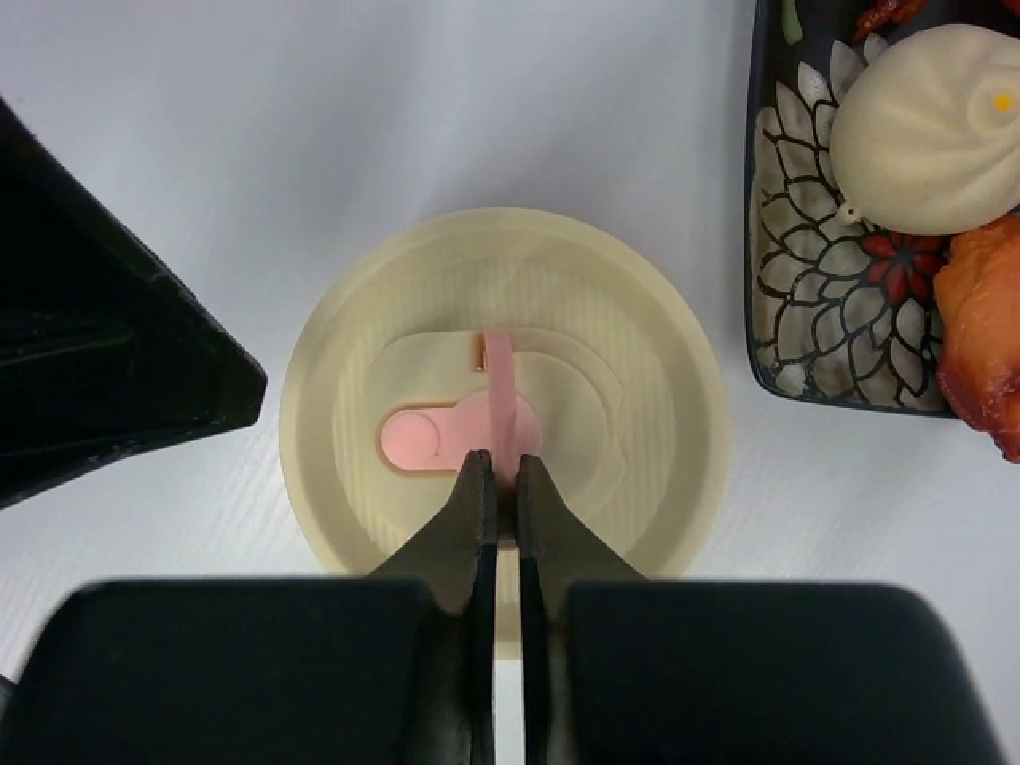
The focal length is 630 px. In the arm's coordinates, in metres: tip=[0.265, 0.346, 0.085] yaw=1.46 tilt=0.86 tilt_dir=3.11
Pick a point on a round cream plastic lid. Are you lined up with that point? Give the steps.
Round cream plastic lid: pixel (638, 415)
Spot straight below the gripper: (530, 441)
Offset right in the image ≈ 0.032 m
Offset up in the image ≈ 0.013 m
Image right, in the arm's axes = (cos(yaw), sin(yaw)) = (cos(1.46), sin(1.46)) = (0.111, 0.994)
Image up, in the arm's axes = (-sin(yaw), cos(yaw)) = (-0.994, 0.111)
Move = offset right * image right + offset up * image up = 0.032 * (0.111, 0.994) + 0.013 * (-0.994, 0.111) = (-0.009, 0.033) m
New position = tip + move = (0.265, 0.346) + (-0.009, 0.033) = (0.256, 0.379) m
Distance to move = sqrt((-0.009)^2 + 0.033^2) = 0.034 m
Lined up (within 0.02 m)? 0.034 >= 0.02, so no
